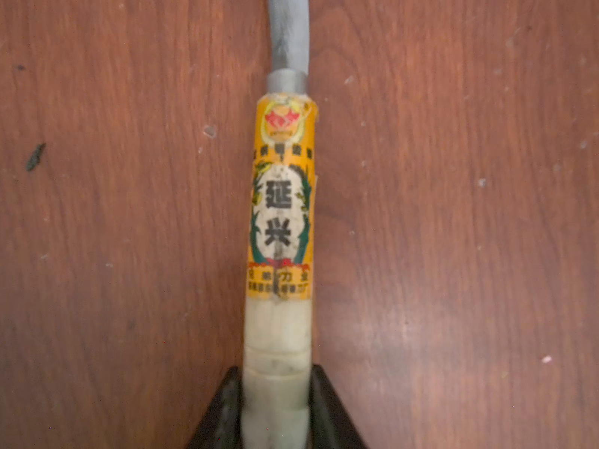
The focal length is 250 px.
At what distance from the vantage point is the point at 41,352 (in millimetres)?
88

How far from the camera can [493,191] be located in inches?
4.44

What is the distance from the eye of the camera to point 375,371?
10.5 cm

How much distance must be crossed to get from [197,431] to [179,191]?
2.94 inches

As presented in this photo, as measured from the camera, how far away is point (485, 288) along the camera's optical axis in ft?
0.366

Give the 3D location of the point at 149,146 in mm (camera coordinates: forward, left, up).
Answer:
(95, 60, 29)

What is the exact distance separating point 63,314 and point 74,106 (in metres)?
0.077

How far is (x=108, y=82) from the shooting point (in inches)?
3.72

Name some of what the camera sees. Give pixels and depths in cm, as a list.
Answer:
- small sickle (277, 233): 7.9 cm

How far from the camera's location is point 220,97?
9.9 cm

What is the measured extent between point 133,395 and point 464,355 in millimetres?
135

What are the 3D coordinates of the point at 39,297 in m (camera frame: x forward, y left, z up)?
(0.089, 0.102, -0.027)

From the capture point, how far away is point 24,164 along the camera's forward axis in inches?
3.53

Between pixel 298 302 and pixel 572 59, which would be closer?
pixel 298 302

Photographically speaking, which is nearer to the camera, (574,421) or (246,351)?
(246,351)

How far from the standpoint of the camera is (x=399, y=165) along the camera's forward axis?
10.8cm

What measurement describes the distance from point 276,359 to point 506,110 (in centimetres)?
12.9
